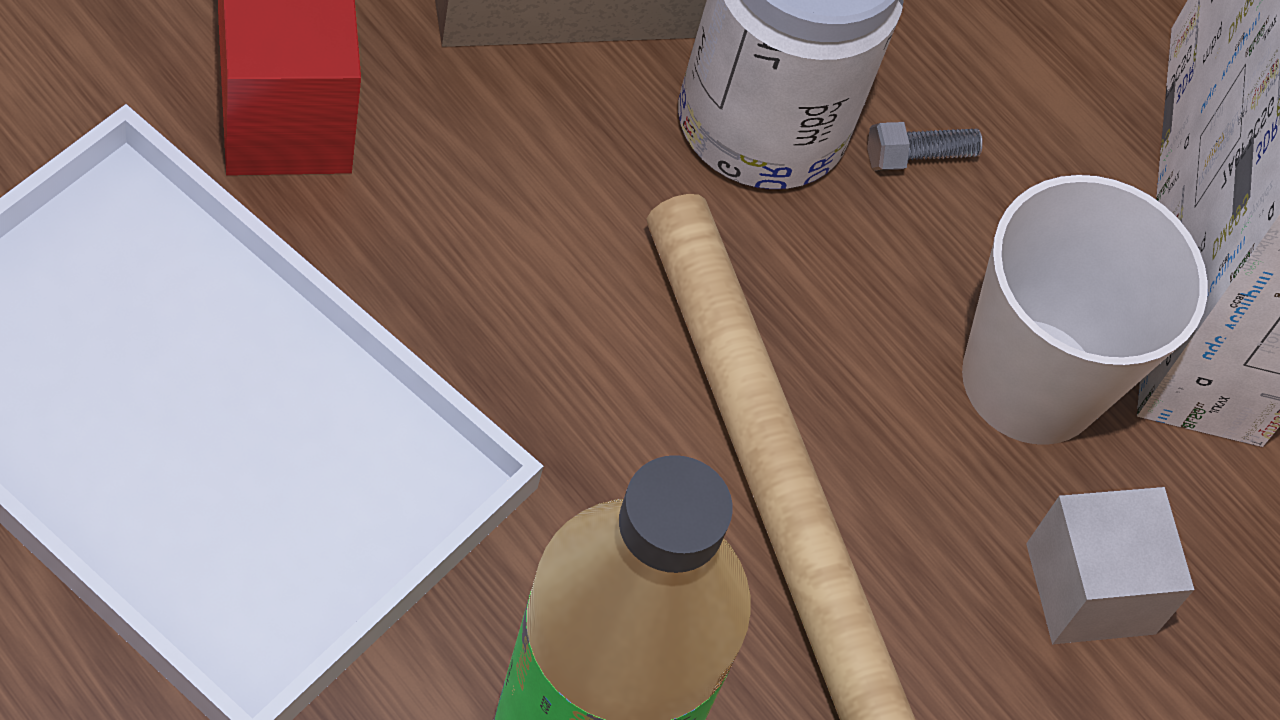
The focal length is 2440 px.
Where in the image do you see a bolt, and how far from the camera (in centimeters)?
[917, 144], 99.1 centimeters

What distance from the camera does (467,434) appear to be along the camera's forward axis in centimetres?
90.2

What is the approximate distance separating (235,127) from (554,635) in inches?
11.63

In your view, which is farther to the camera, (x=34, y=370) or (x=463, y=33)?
(x=463, y=33)

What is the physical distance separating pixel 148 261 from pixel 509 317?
0.138 m

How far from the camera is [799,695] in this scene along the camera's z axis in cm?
87.9

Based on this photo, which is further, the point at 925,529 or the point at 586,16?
the point at 586,16

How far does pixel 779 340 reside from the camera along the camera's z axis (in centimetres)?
95.1

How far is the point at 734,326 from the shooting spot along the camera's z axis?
3.023 feet

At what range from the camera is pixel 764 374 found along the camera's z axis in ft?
2.999

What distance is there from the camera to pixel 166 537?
86.8 cm

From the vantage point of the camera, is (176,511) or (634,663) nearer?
(634,663)

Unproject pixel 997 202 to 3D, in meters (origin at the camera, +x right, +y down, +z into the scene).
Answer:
(0.147, -0.065, 1.000)

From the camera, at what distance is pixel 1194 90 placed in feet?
3.256

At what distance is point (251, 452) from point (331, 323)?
0.062 metres

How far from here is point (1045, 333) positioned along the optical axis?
86.9 centimetres

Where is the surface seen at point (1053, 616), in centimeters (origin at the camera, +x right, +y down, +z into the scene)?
(15.3, 9.5, 90.2)

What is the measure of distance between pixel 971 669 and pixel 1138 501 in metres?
0.087

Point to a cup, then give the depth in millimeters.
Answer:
(1085, 296), 951 millimeters
